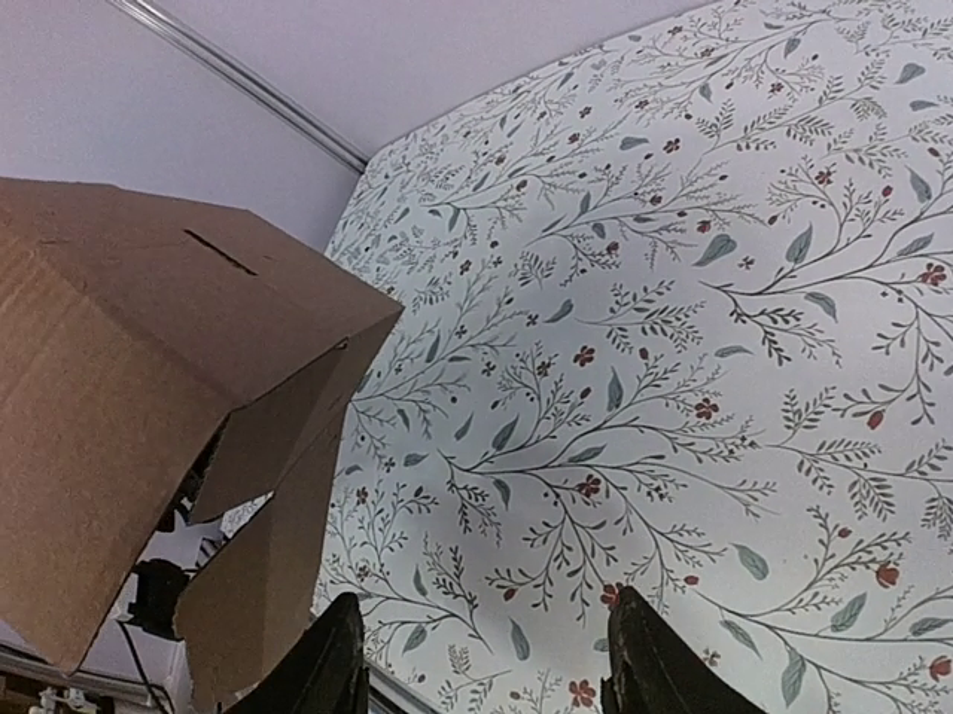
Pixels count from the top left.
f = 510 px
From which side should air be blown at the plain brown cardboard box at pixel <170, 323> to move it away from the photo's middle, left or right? right
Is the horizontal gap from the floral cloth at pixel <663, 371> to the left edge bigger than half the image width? yes
